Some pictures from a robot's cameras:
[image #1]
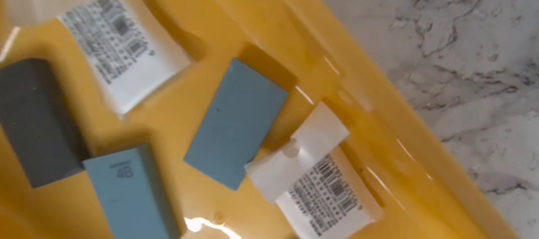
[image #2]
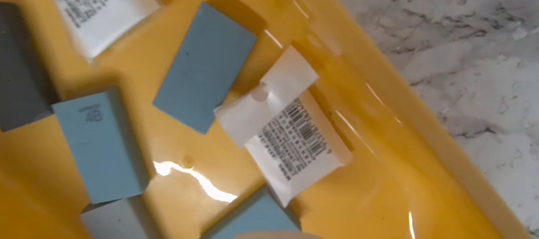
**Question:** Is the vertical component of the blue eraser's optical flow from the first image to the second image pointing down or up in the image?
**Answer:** up

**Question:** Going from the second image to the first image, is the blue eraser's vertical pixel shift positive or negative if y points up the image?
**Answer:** negative

